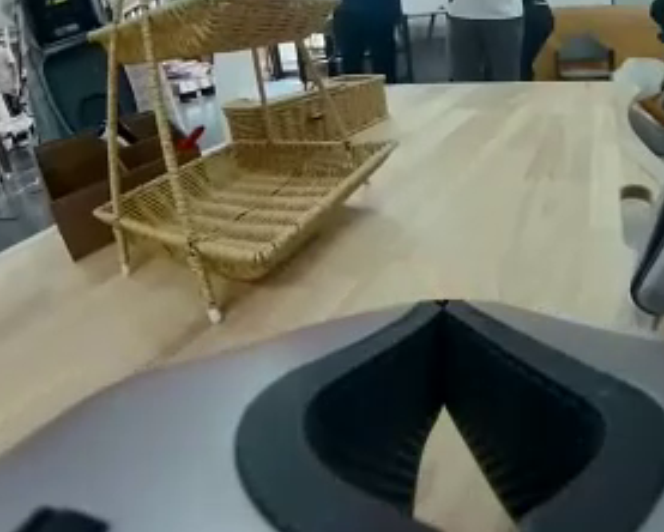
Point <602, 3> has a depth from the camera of 193.0 centimeters.
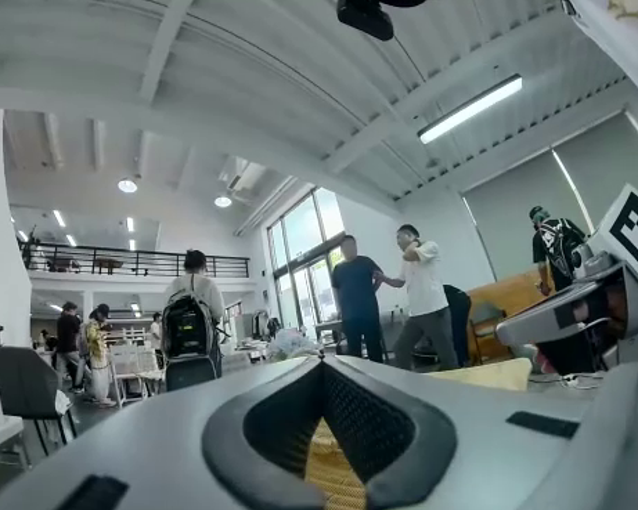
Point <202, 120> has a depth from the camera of 136.6 centimeters.
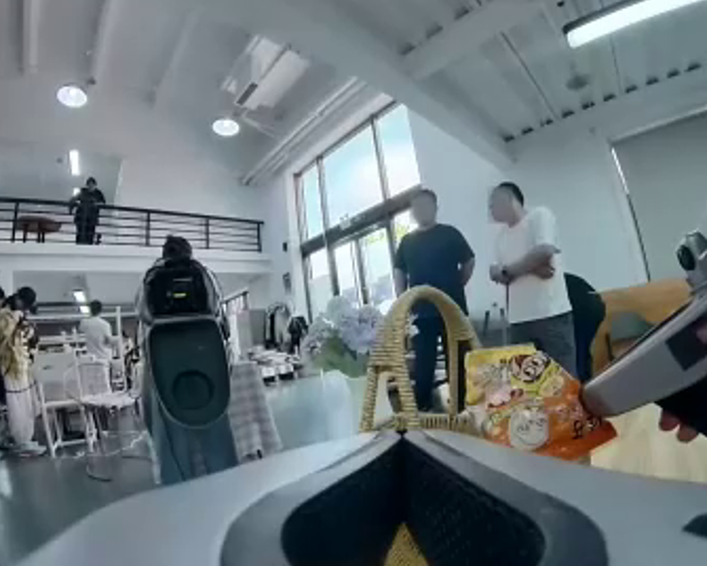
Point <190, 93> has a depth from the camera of 442.1 centimeters.
